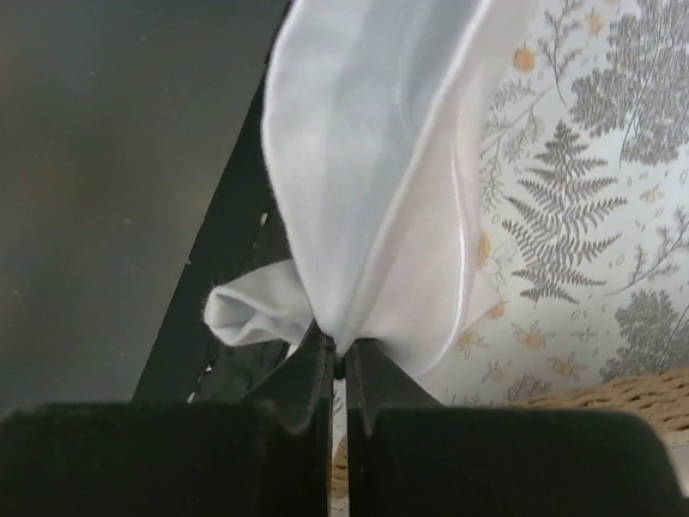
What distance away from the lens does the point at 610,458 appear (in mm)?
32

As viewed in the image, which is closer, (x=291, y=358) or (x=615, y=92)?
(x=291, y=358)

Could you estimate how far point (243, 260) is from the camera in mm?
443

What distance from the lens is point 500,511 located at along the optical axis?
0.097 feet

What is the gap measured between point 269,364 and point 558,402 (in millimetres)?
249

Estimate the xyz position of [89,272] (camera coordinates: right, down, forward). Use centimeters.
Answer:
(-25.3, 1.4, 46.5)

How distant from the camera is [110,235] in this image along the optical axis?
0.46 m

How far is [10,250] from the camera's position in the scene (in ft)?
1.57

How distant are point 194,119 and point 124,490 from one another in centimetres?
47.1

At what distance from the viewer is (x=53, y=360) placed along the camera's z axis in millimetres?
465

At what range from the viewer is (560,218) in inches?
15.96

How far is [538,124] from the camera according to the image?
412 mm

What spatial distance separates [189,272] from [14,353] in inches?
8.01

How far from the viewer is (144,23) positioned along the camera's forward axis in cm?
47.1

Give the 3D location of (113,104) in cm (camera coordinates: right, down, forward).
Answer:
(-23.2, -15.4, 47.0)

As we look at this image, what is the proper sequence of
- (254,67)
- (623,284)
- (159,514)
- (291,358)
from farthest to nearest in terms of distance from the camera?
(254,67), (623,284), (291,358), (159,514)

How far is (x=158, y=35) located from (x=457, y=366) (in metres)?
0.43

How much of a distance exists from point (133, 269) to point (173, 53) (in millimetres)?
216

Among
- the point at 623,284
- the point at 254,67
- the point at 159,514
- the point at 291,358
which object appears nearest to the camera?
the point at 159,514

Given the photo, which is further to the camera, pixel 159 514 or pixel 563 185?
pixel 563 185

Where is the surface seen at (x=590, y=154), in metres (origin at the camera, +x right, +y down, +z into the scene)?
(0.213, -0.090, 0.405)

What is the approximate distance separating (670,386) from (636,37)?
0.29 m
